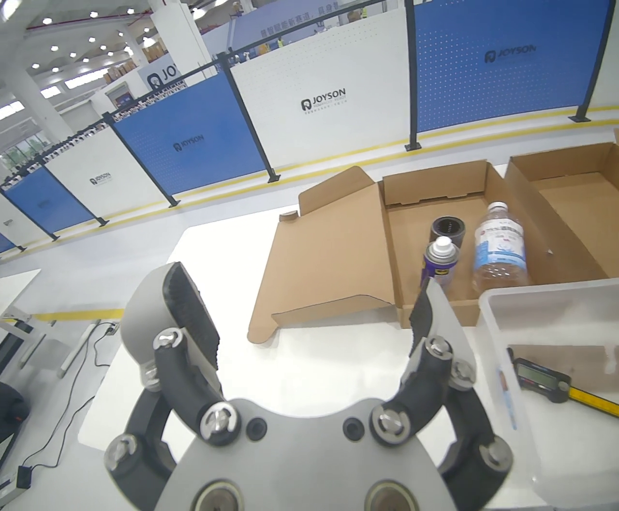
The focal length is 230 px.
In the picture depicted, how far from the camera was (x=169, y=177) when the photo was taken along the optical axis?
2.871m

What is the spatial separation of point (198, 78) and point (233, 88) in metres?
0.384

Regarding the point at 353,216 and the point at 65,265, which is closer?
the point at 353,216

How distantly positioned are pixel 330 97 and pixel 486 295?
2365 mm

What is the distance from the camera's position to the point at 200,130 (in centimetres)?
237.5

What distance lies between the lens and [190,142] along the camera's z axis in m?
2.491

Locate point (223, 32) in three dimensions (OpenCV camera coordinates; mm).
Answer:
(-898, -2548, 2359)

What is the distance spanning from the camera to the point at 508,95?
6.005ft

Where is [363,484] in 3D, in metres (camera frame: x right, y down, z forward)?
(0.013, 0.049, 0.049)

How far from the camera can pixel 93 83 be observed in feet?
10.443

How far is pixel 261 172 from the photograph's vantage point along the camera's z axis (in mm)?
2718

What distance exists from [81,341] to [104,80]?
3888 mm

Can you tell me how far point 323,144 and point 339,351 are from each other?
2457mm

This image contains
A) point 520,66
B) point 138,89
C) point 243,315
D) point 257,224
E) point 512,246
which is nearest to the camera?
point 512,246

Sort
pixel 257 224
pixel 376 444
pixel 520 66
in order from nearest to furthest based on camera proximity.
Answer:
pixel 376 444, pixel 257 224, pixel 520 66

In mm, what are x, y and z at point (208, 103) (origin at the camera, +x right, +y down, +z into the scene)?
(-941, -1577, 2169)

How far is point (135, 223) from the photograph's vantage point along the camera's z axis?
123.22 inches

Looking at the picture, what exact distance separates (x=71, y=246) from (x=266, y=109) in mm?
3786

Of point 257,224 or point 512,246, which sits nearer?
point 512,246

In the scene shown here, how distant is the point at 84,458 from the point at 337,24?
3403mm

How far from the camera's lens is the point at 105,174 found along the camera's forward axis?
9.669ft

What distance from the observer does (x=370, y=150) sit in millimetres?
2395

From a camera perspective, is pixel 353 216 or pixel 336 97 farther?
pixel 336 97
